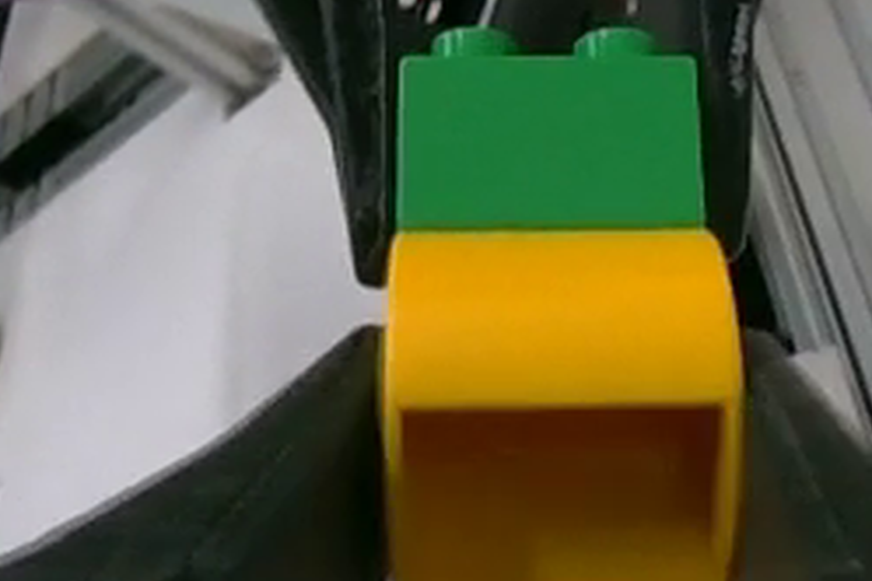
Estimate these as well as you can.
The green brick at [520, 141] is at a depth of 138 mm.
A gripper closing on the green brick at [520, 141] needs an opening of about 18 mm.
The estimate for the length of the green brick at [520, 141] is 30 mm.
